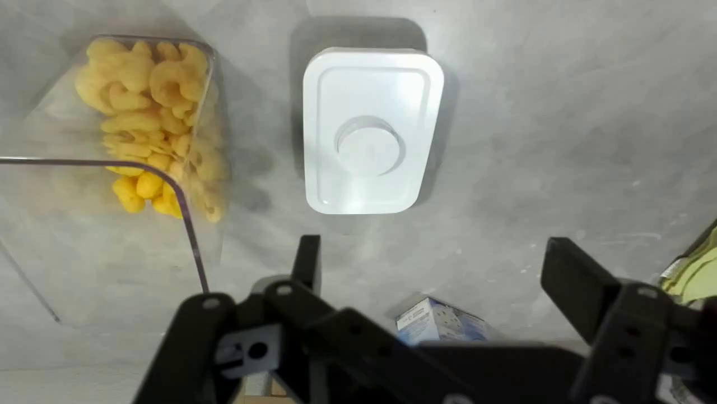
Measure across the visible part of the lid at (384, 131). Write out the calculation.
True size ≈ 10.4 cm
Edges: (303, 131), (433, 131)
Size in the image = 433 - 303 = 130 px
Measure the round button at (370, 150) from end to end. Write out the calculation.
True size ≈ 5.0 cm
Edges: (338, 150), (399, 150)
Size in the image = 399 - 338 = 61 px
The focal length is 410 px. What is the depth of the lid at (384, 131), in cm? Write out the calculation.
Distance = focal length · true size / size in the image = 410 · 10.4 / 130 = 32.8 cm
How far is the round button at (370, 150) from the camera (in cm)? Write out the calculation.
Distance = focal length · true size / size in the image = 410 · 5.0 / 61 = 33.6 cm
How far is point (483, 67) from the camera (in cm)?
33.2
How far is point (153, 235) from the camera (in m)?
0.441
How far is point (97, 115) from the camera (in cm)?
27.8
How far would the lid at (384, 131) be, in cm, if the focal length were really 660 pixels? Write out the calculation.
Distance = focal length · true size / size in the image = 660 · 10.4 / 130 = 52.8 cm
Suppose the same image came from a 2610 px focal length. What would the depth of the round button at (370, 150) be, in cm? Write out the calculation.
Distance = focal length · true size / size in the image = 2610 · 5.0 / 61 = 213.9 cm
